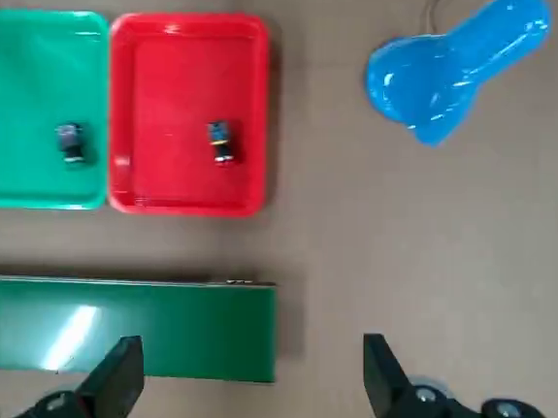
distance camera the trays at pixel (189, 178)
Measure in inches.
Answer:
Approximately 25.6 inches.
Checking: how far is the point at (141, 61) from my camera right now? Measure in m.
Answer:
I'd say 0.644 meters.
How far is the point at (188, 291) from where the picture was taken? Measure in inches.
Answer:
Somewhere near 23.4 inches.
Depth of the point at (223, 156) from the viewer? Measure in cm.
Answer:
It's 61.4 centimeters away.
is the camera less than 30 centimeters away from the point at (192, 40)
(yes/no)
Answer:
no
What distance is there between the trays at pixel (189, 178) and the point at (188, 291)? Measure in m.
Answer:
About 0.192 meters.
